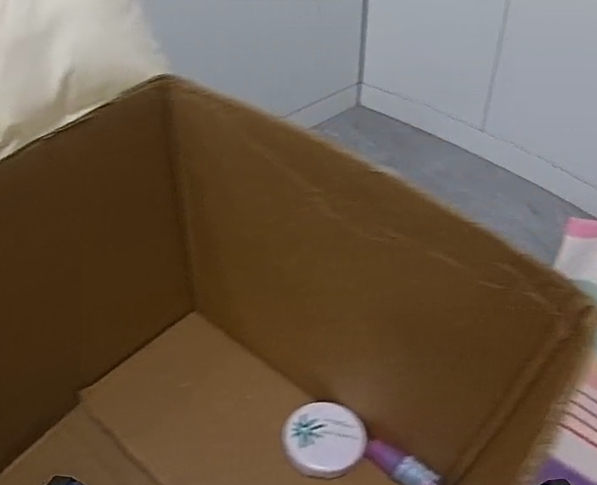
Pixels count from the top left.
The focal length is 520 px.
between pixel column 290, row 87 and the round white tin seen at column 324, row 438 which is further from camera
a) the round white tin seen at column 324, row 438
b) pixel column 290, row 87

b)

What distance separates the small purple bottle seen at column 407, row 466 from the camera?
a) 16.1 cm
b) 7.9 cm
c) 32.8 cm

c)

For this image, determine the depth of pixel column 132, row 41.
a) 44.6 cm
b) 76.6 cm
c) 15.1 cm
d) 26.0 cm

a)

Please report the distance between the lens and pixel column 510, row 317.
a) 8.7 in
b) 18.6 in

a)

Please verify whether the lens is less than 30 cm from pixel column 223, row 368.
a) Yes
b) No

b)

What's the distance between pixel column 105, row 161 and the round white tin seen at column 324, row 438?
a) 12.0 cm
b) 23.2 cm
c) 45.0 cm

b)

